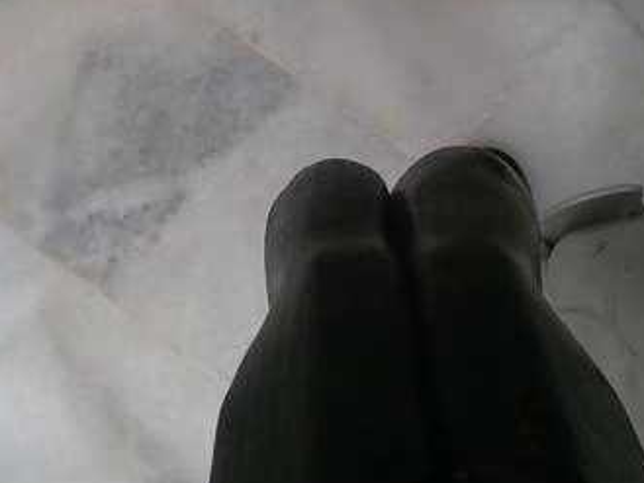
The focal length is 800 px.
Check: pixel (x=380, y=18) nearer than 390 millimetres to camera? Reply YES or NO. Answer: NO
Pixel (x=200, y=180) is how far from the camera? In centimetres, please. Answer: around 64.7 centimetres
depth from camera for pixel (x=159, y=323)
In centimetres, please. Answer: around 67.7 centimetres
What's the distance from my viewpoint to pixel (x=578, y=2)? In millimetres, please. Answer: around 580 millimetres
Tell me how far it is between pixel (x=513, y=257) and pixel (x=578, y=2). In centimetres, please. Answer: around 56.3 centimetres
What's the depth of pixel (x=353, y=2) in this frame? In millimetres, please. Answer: around 602 millimetres
